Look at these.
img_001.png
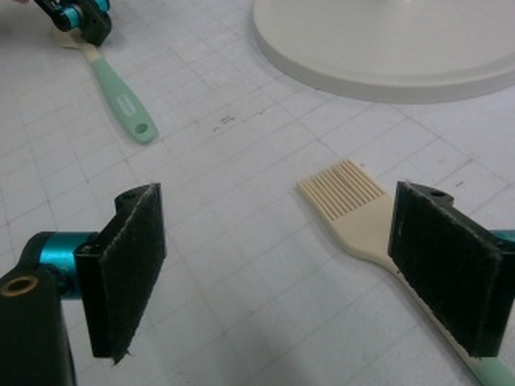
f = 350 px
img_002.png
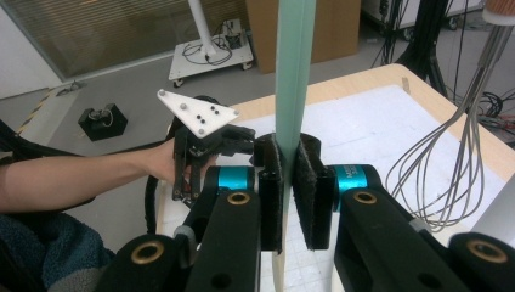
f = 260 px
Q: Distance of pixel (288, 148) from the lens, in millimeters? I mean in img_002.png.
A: The camera is 96 mm from pixel (288, 148).
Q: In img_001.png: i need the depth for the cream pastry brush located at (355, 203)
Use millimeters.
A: Close to 159 mm.
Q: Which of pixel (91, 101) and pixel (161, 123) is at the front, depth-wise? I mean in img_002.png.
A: Pixel (161, 123) is closer.
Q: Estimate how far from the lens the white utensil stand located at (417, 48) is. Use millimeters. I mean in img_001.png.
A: Somewhere near 213 mm.
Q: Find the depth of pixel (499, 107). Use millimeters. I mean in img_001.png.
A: It's roughly 193 mm from the lens.
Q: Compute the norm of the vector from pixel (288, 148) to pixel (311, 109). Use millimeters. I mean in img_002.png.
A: That's roughly 479 mm.
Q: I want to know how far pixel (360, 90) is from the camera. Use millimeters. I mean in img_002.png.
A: 602 mm, roughly.
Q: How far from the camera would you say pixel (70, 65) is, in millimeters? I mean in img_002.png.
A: Looks like 2430 mm.
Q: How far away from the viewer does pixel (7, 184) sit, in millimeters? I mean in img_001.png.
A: I'd estimate 202 mm.
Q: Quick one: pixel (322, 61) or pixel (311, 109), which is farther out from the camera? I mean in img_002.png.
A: The more distant is pixel (322, 61).
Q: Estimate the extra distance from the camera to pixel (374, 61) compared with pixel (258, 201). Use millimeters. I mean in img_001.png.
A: Estimated 37 mm.
